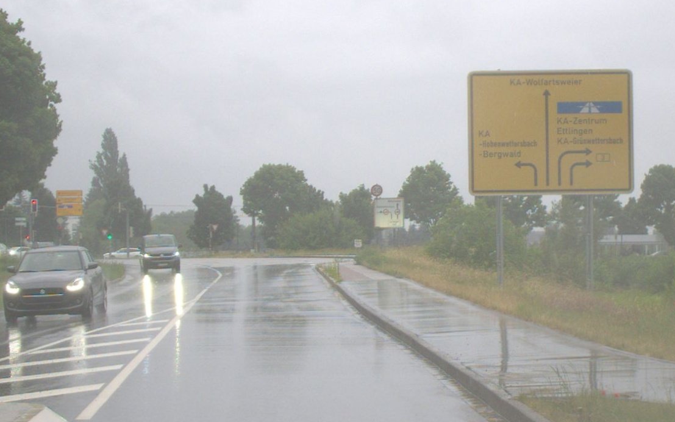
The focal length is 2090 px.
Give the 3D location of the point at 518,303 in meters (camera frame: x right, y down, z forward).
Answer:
(3.08, 1.56, 35.51)

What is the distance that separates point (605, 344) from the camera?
25.9 metres

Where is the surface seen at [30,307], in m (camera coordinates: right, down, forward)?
(-7.10, 2.23, 48.26)

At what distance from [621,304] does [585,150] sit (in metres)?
13.8

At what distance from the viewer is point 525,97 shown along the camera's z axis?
45.9 m

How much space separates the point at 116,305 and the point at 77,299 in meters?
1.05

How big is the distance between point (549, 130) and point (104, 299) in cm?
1065

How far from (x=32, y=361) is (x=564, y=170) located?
2032 cm

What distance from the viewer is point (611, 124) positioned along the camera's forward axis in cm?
4583

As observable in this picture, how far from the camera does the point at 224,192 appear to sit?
46.0m

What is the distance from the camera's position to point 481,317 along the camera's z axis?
151ft

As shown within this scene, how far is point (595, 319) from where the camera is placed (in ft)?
102

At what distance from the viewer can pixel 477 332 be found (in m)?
46.0

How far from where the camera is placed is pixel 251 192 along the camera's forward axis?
151 feet

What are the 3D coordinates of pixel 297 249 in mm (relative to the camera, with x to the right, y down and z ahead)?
(-894, 836, 46100)

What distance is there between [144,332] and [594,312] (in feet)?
24.1

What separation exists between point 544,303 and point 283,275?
13348mm

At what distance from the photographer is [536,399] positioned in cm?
1763
